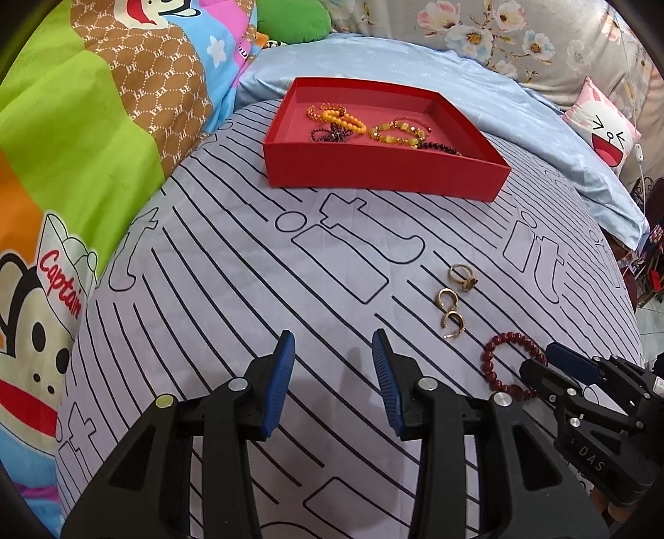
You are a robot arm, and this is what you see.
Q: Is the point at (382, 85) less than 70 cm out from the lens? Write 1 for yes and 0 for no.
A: 1
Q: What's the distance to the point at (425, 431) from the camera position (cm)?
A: 6.1
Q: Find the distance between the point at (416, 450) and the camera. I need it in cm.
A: 11.7
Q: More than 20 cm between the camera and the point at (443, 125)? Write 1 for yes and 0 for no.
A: 1
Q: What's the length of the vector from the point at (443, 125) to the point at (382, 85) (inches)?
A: 4.6
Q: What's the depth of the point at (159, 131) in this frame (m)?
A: 0.209
